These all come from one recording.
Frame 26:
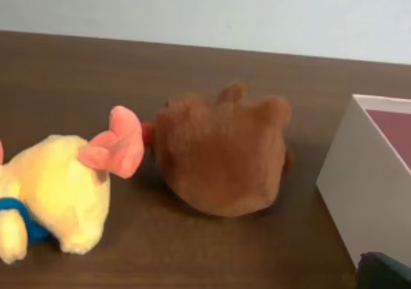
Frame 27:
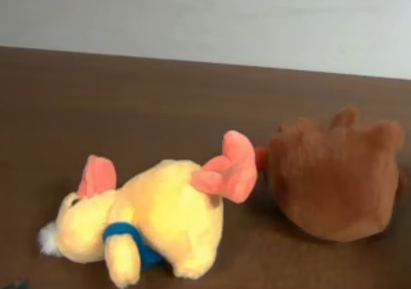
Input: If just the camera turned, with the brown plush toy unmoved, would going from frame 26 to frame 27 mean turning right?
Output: no
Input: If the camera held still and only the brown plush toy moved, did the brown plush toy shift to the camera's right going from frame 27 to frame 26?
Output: no
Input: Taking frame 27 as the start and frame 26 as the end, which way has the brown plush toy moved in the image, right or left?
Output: left
